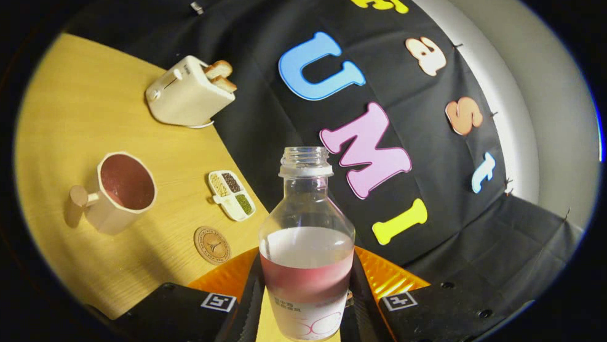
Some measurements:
closer to camera (the surface at (228, 28) vs the small round brown coaster at (212, 244)): The small round brown coaster at (212, 244).
closer to camera (the surface at (377, 41) vs the cream toaster at (187, 92)): The cream toaster at (187, 92).
closer to camera (the surface at (229, 190) vs the surface at (245, 299)): The surface at (245, 299).
closer to camera (the surface at (265, 204) vs the surface at (167, 171)): The surface at (167, 171).
the surface at (281, 207) z-depth: 0.12 metres.
